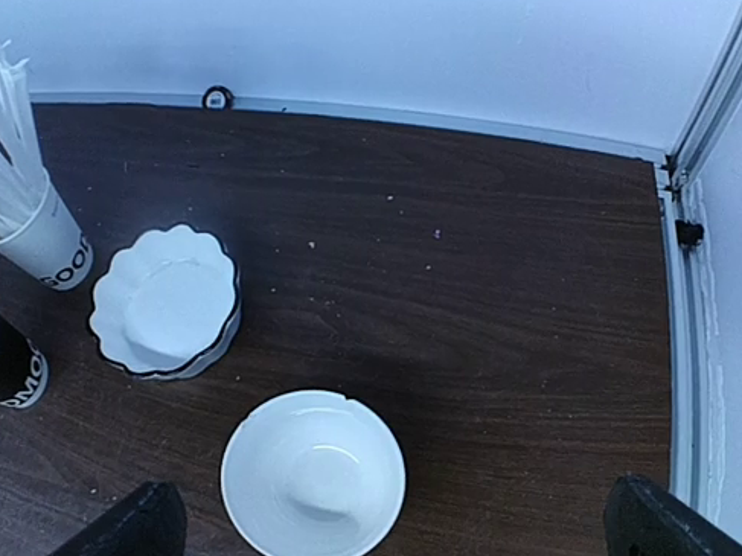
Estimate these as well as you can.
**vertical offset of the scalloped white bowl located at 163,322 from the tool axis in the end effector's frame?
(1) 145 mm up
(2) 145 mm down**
2

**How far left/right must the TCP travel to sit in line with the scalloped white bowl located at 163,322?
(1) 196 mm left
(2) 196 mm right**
1

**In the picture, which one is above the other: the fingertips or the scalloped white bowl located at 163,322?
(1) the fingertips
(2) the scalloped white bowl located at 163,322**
2

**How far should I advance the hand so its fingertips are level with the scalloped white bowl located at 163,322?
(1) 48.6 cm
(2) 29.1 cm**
2

